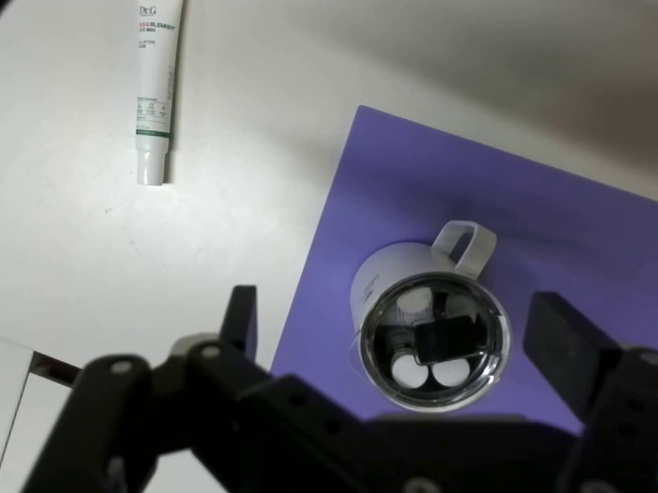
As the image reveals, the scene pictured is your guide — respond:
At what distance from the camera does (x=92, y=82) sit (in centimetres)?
35.9

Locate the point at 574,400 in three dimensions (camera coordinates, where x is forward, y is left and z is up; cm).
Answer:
(13.7, -6.5, -4.1)

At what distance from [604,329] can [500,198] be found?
0.130m

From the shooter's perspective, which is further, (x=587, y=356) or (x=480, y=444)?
(x=587, y=356)

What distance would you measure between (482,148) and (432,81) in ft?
0.196

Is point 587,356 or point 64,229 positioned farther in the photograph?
point 64,229

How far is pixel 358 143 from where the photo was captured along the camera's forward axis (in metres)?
0.368

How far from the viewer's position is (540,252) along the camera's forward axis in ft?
1.247

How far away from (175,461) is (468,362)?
26.8 centimetres

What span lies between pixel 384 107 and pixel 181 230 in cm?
17.7

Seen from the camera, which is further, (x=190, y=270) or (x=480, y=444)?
(x=190, y=270)

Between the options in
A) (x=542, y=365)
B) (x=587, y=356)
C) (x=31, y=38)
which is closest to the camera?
(x=587, y=356)

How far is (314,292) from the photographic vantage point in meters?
0.390

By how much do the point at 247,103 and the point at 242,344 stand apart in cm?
27.4

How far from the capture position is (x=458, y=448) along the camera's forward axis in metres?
0.090

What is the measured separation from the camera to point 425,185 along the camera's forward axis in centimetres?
37.2

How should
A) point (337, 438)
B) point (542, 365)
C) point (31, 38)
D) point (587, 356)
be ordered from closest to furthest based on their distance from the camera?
point (337, 438) < point (587, 356) < point (542, 365) < point (31, 38)

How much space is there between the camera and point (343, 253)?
38.4cm

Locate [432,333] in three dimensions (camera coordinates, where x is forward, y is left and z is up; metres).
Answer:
(0.299, -0.060, -0.051)

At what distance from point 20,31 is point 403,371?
356 mm

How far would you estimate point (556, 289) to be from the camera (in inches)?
15.18

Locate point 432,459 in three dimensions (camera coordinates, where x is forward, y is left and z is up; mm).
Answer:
(83, -17, -35)

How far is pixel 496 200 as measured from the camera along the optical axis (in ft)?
1.225
